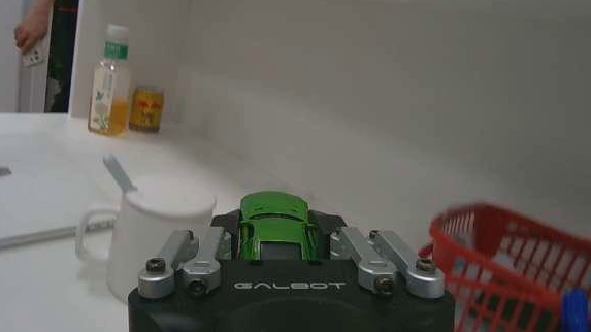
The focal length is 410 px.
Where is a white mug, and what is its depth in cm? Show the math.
Position in the image: (163, 205)
Edges: (99, 263), (194, 182)
Size in the image = √((194 - 99)² + (263 - 182)²) = 125 px
Physical size ≈ 11.2 cm
Depth = focal length × physical size / size in the image = 410 × 11.2 / 125 = 36.7 cm
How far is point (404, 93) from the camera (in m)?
0.562
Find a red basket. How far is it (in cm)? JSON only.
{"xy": [536, 263], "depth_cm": 44.1}
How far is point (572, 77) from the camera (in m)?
0.426
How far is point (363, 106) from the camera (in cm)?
61.0
